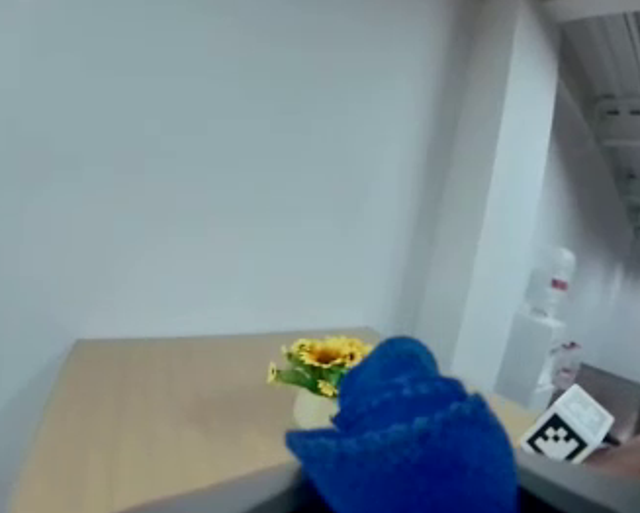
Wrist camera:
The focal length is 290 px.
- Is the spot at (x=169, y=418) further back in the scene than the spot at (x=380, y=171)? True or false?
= false
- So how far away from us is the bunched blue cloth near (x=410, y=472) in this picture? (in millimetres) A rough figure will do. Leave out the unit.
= 52
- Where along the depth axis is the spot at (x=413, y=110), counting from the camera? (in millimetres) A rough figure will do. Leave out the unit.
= 1132
